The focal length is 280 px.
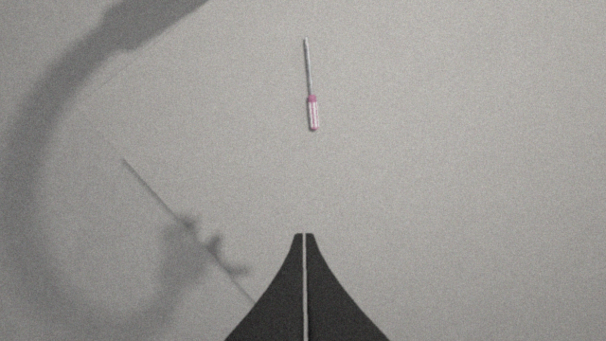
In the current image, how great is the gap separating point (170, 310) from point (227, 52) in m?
1.601

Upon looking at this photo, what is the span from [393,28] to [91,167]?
132.3 cm

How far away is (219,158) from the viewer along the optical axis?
17.19 inches

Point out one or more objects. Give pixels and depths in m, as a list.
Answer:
- screwdriver (311,97): 0.381 m

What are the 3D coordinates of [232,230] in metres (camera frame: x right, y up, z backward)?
(-0.122, -0.104, -0.491)

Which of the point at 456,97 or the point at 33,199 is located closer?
the point at 456,97

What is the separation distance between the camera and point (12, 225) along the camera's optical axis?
134.4 cm

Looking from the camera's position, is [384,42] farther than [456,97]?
No

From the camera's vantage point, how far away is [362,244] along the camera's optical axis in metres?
0.493

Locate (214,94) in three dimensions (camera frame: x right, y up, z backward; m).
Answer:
(-0.124, 0.106, -0.397)

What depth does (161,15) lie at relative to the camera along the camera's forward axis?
3.127 feet

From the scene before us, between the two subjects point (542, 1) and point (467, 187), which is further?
point (467, 187)

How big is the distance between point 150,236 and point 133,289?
15.09 inches

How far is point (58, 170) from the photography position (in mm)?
1211

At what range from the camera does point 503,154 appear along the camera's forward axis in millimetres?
416

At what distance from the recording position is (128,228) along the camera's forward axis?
132.4 cm

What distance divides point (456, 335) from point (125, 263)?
4.806 ft

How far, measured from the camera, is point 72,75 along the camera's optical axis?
1.046m
